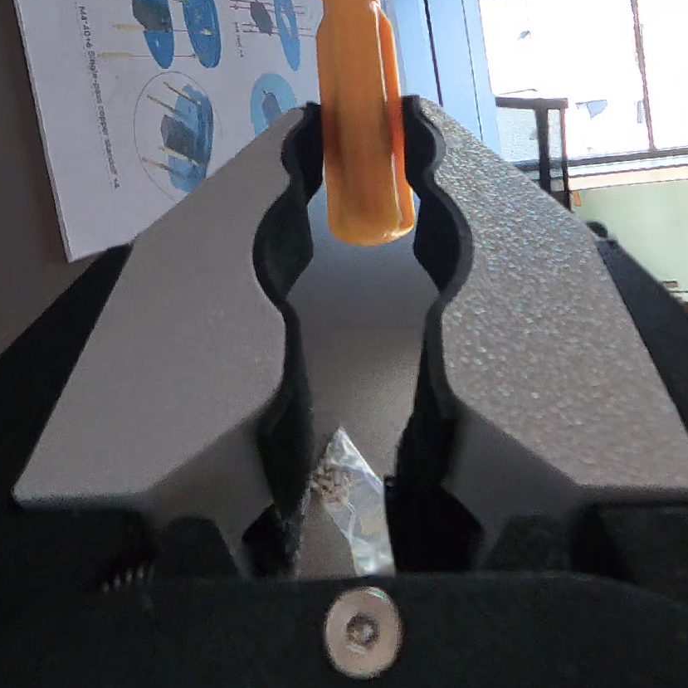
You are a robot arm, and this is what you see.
Tell me the distance from the camera to the spot at pixel 534,494. In millimetres, please. No need to be exact. Return JSON. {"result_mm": 71}
Estimate depth: the orange-handled screwdriver at 358,95. In millimetres, please. No need to be exact. Return JSON. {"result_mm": 131}
Say how much deeper the spot at pixel 526,119 sits than the spot at pixel 446,538. In millimetres, please. No need to be exact. Return JSON. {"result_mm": 2029}
Could you figure out which of the spot at pixel 461,324 and the spot at pixel 424,126 is farther away? Return JSON. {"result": "spot at pixel 424,126"}
At what distance from the camera does the spot at pixel 199,153 appear (millimetres)? No need to be exact. Return JSON. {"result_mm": 244}
Range to the spot at pixel 290,170 (millimetres)? No need to be exact. Return JSON. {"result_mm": 106}
